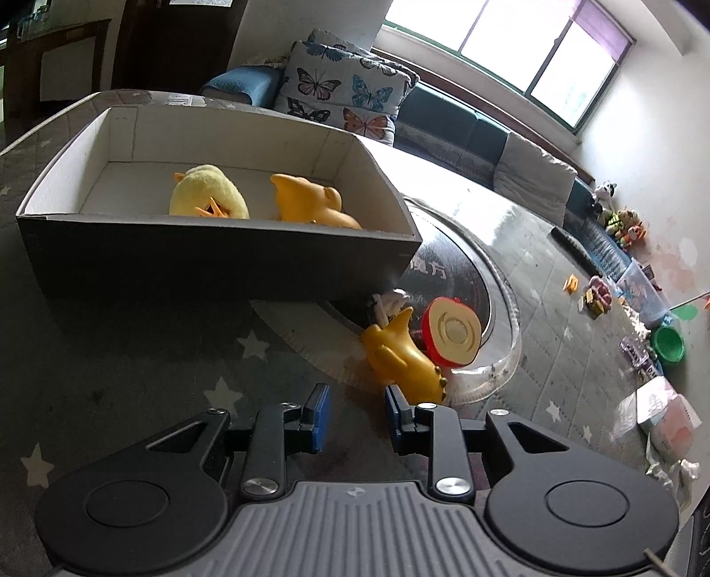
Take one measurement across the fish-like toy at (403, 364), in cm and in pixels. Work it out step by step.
Physical size ≈ 3.4 cm
Opposite edges: (377, 377), (424, 355)
Size in the image = √((424 - 377)² + (377 - 355)²) = 52 px
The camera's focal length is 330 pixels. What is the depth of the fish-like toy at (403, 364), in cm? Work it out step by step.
Distance from the camera = focal length · physical size / size in the image = 330 · 3.4 / 52 = 21.6 cm
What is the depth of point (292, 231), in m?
0.182
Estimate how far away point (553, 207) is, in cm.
179.8
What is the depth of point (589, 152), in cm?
214.8
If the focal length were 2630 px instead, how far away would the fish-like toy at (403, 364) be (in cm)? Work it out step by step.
Distance from the camera = focal length · physical size / size in the image = 2630 · 3.4 / 52 = 172.0 cm
